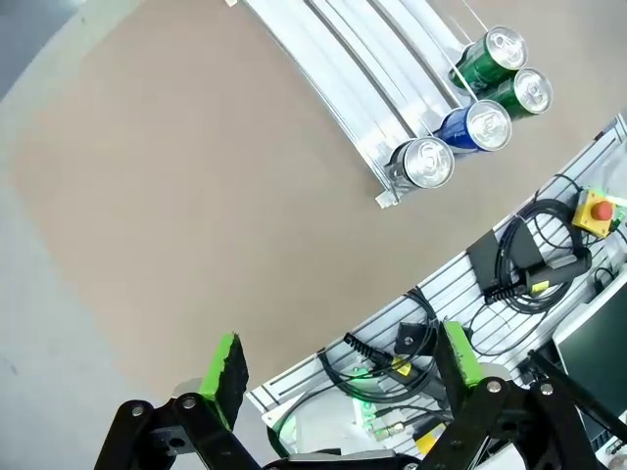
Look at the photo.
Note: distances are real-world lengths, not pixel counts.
[INFO] the spot at pixel (61, 198)–the spot at pixel (316, 58) distance: 454 millimeters
[INFO] lens-to-spot at pixel (444, 24) distance: 415 millimeters
[INFO] lens-to-spot at pixel (61, 198) distance: 477 millimeters
[INFO] the spot at pixel (316, 58) z-depth: 429 millimeters
[INFO] estimated depth of the spot at pixel (133, 130): 457 millimeters
[INFO] the spot at pixel (610, 306) distance from lens: 564 millimeters
[INFO] the spot at pixel (133, 130) to the spot at pixel (610, 306) straight line: 963 millimeters
[INFO] the spot at pixel (503, 335) distance to camera: 638 millimeters
